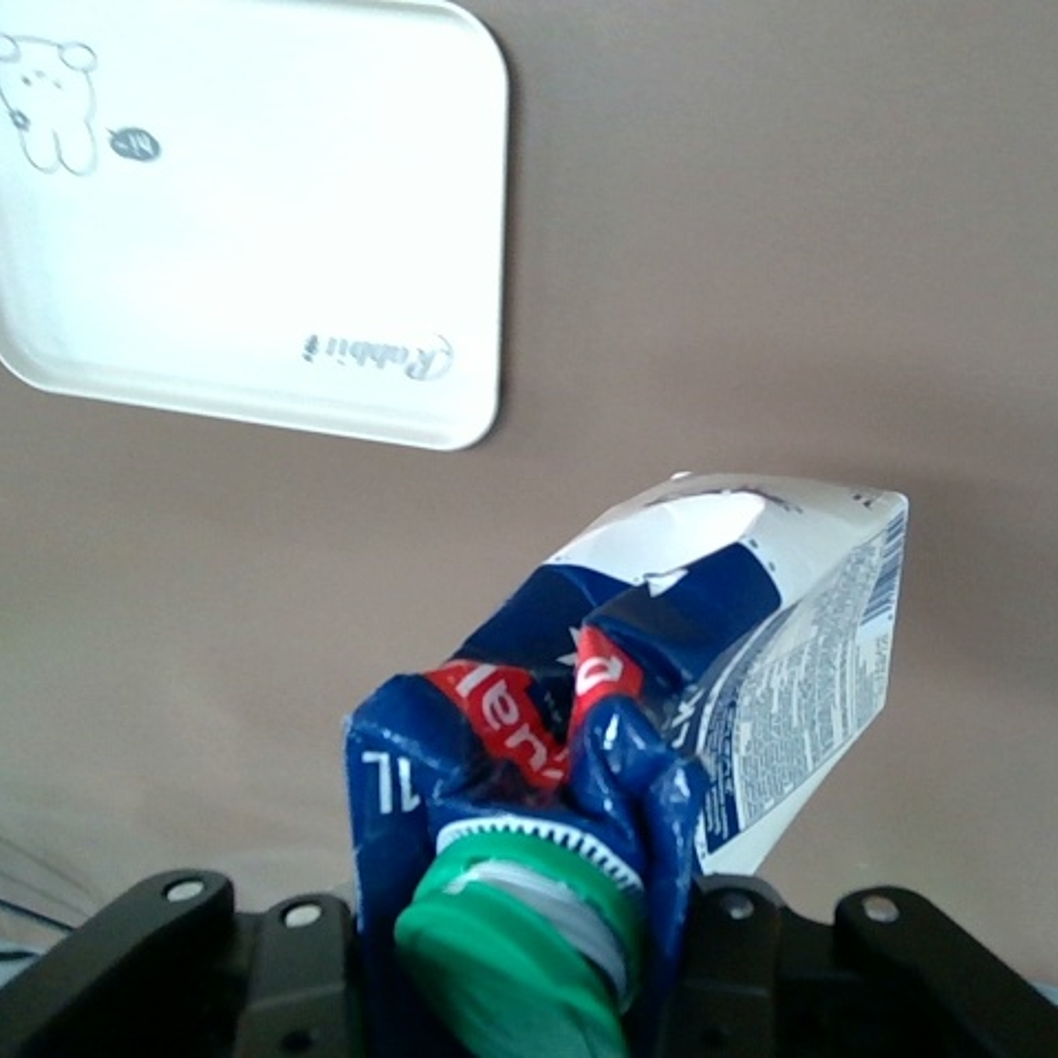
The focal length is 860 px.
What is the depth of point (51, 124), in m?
0.448
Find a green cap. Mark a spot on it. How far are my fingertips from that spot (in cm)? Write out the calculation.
Where the fingertips would meet: pixel (597, 843), depth ≈ 16.4 cm
Green cap: pixel (512, 990), depth ≈ 9.9 cm
Ahead = object depth - fingertip depth = 9.9 - 16.4 = -6.5 cm
Right of the fingertips ≈ -0.6 cm
Down from the fingertips ≈ -0.6 cm
Distance = √(ahead² + right² + down²) = √((-6.5)² + (-0.6)² + (-0.6)²) = 6.6 cm
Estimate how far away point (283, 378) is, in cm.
48.9
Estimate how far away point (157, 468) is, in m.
0.528
